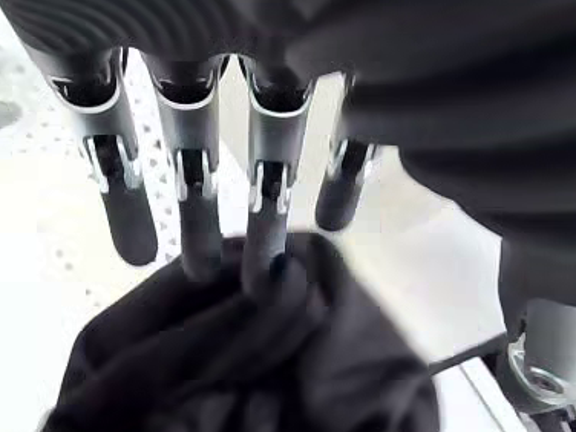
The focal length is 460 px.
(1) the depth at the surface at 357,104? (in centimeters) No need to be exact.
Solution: About 7 centimeters.
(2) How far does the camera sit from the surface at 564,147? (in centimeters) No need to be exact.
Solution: It's about 6 centimeters away.
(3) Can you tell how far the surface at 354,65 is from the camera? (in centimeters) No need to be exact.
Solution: That's 7 centimeters.
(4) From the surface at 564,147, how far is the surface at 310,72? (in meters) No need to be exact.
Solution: About 0.04 meters, straight-line.
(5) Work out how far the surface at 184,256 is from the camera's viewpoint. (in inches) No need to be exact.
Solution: It's roughly 7 inches from the lens.
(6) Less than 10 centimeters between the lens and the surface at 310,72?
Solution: Yes
